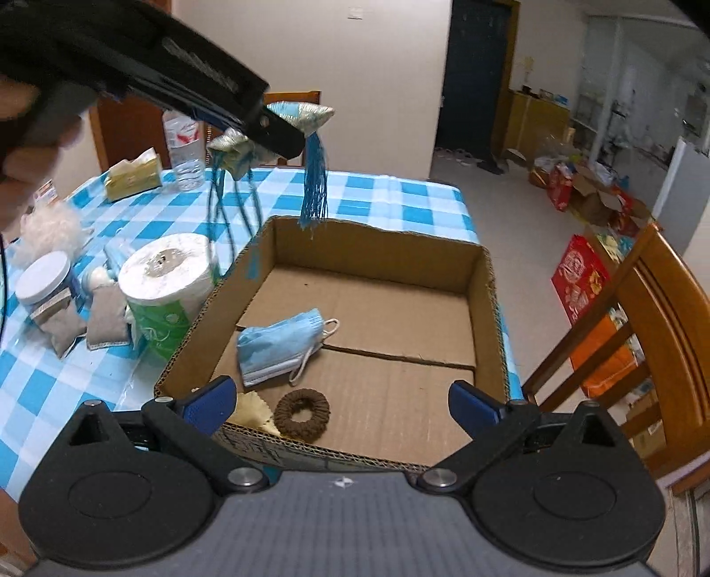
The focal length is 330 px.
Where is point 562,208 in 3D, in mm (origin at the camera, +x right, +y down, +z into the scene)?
(1897, -843, 2349)

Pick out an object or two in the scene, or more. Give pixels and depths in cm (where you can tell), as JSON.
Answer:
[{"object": "brown hair ring", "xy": [302, 413]}, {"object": "yellow cloth", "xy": [253, 413], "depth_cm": 24.3}, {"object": "toilet paper roll", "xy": [167, 271], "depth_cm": 25.9}, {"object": "wooden chair", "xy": [644, 320]}, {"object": "blue face mask", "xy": [284, 344], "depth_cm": 27.6}, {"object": "tissue pack", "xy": [133, 175], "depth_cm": 56.5}]

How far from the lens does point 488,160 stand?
9.921ft

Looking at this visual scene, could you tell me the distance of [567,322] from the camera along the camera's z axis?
1.41 metres

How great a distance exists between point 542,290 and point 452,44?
2922 millimetres

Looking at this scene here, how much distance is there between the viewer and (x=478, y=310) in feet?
1.05

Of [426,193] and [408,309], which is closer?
[408,309]

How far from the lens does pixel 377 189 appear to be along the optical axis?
600 millimetres

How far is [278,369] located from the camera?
0.906 ft

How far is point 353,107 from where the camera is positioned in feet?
5.86

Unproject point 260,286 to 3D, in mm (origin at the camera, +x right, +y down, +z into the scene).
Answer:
(-96, -21, 372)

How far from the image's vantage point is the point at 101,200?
0.58m

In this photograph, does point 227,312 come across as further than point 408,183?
No

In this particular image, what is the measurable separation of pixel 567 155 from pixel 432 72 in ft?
6.96

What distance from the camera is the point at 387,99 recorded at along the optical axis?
1723 mm

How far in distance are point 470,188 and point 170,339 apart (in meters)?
2.65

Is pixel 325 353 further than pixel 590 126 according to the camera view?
No

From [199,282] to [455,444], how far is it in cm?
25.2
